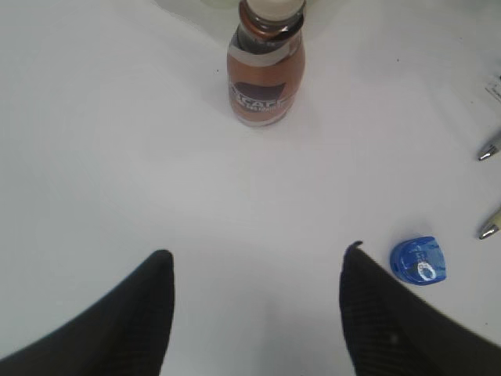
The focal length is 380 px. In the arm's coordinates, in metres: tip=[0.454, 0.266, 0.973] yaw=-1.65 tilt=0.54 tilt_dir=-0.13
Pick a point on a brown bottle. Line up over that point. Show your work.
Brown bottle: pixel (264, 66)
Spot straight below the gripper: (246, 255)
Gap right in the image ~ 0.008 m
Gap up in the image ~ 0.121 m
Image right, in the arm's axes = (cos(yaw), sin(yaw)) = (cos(-1.65), sin(-1.65)) = (-0.079, -0.997)
Image up, in the arm's axes = (-sin(yaw), cos(yaw)) = (0.997, -0.079)
Move = gap right * image right + gap up * image up = 0.008 * (-0.079, -0.997) + 0.121 * (0.997, -0.079) = (0.120, -0.018) m
Target = tip + move = (0.454, 0.266) + (0.120, -0.018) = (0.574, 0.248) m
Distance to move = sqrt(0.120**2 + (-0.018)**2) = 0.121 m
Lined up already (within 0.02 m)? 0.121 >= 0.02, so no
